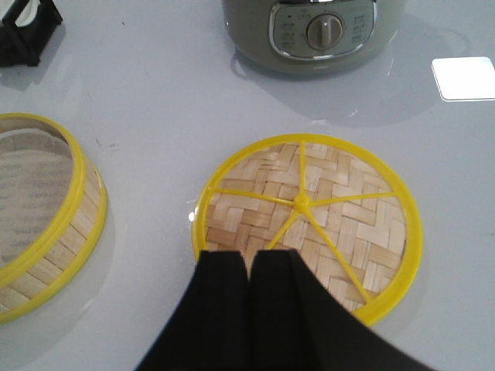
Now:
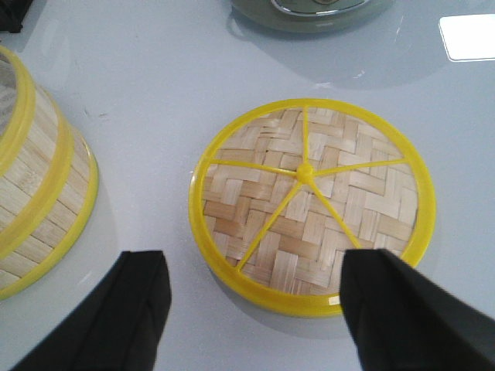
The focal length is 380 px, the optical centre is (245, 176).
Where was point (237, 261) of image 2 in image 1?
hidden
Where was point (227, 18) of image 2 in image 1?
[231, 59]
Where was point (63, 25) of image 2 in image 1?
[77, 60]
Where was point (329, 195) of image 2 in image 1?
[323, 224]
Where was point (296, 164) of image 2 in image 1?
[293, 194]
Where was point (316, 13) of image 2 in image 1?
[313, 57]
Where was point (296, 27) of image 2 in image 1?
[294, 69]
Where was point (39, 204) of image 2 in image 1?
[53, 228]
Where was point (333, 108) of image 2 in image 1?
[328, 144]
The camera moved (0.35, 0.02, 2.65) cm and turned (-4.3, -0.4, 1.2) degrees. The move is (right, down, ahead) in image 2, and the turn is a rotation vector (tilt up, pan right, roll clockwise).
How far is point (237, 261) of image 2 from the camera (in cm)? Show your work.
Same point in image 1: hidden, so can't triangulate
Depth ≈ 32.3 cm
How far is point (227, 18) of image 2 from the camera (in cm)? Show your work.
Same point in image 1: (231, 59)
Lens distortion: small
Without the rotation = (231, 59) rotated by (4.3, 0.4, -1.2) degrees = (231, 27)
Disparity in y = 27 - 18 = 9 px, too small to triangulate
Depth ≈ 51.9 cm
